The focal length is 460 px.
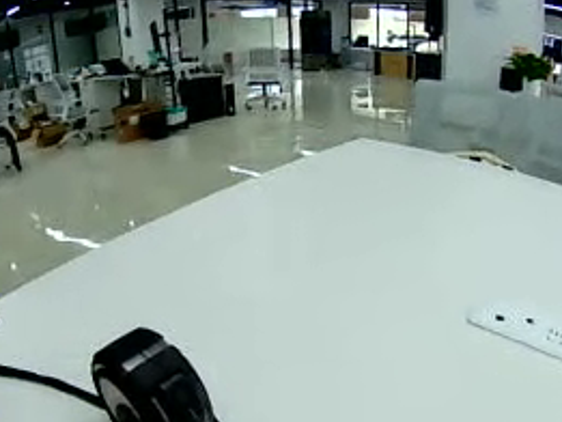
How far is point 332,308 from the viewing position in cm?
42.2

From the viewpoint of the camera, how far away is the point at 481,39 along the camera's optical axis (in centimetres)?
512.3

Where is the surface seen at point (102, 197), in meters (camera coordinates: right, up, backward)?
(-1.281, 0.143, -3.141)

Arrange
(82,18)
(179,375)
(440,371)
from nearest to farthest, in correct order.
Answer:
(179,375), (440,371), (82,18)

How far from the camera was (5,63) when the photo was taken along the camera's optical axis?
5322mm

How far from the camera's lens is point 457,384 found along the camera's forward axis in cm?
32.2

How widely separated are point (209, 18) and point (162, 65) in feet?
4.090

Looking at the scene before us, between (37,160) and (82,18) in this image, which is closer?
(37,160)

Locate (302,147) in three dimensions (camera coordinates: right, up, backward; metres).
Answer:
(0.194, 0.577, -4.081)

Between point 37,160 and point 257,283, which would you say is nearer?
point 257,283

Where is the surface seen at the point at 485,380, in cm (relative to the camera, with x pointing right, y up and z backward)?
(16.8, -12.7, -32.3)

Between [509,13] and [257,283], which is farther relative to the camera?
[509,13]

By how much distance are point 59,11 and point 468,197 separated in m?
6.484

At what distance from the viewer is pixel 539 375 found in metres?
0.325

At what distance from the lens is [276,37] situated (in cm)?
598.3

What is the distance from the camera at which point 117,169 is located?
3.754m

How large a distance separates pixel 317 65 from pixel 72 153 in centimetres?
339.2

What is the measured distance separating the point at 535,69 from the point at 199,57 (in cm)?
407.7

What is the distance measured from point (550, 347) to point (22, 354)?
498mm

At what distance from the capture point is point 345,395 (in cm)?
31.6

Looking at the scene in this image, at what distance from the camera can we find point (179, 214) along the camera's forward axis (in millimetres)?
663

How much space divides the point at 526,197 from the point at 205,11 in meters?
5.951

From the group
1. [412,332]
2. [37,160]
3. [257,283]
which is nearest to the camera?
[412,332]
